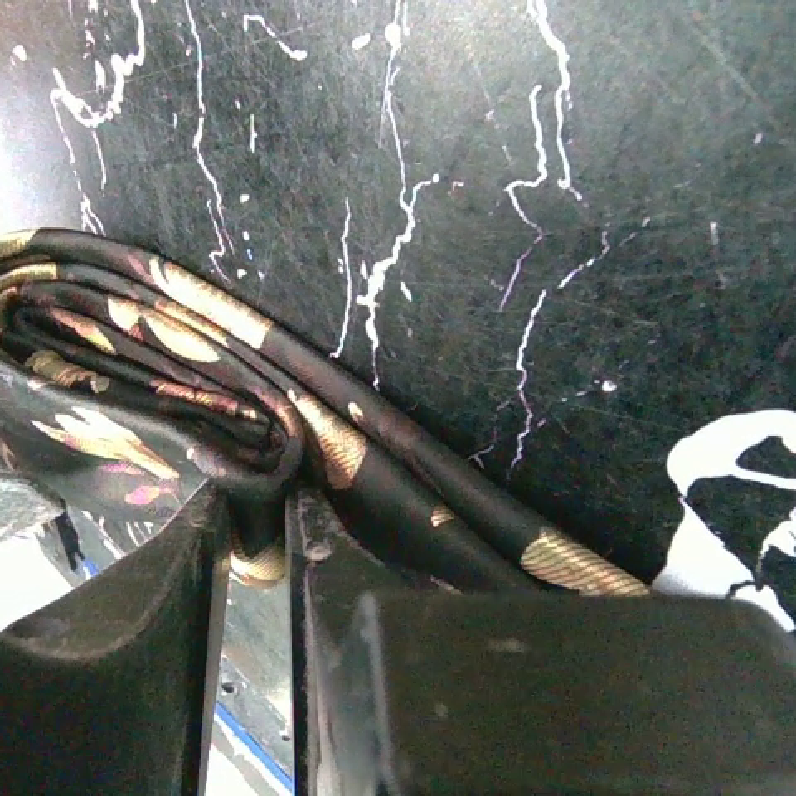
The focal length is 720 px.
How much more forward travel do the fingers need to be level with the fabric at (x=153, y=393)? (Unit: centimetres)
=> 1.5 centimeters
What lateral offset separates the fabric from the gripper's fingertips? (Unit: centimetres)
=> left by 2.1 centimeters
